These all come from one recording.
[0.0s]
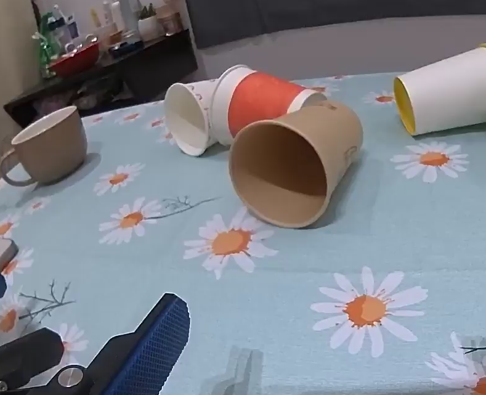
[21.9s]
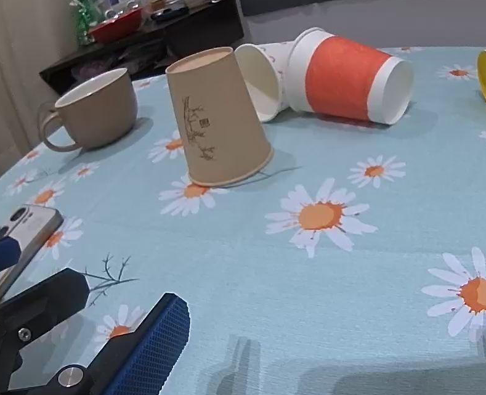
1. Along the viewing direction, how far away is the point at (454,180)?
Approximately 20.3 cm.
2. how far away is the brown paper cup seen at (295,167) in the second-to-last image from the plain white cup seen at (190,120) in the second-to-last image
It comes to 14.6 cm.
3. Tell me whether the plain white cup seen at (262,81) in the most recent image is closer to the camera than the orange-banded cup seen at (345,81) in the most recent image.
no
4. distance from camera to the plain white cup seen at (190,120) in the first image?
The depth is 36.9 cm.
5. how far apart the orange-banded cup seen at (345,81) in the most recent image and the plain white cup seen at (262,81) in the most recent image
Around 8.7 cm, point to point.
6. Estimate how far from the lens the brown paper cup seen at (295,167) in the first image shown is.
26.9 cm.
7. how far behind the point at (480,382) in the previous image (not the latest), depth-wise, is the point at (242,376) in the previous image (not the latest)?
The point at (242,376) in the previous image (not the latest) is farther by 4.2 cm.
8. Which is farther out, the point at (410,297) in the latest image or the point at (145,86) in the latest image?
The point at (145,86) in the latest image is the farther one.
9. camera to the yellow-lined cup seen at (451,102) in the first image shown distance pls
About 25.9 cm from the camera.
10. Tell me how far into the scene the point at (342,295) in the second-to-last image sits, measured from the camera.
Maybe 18.0 cm.
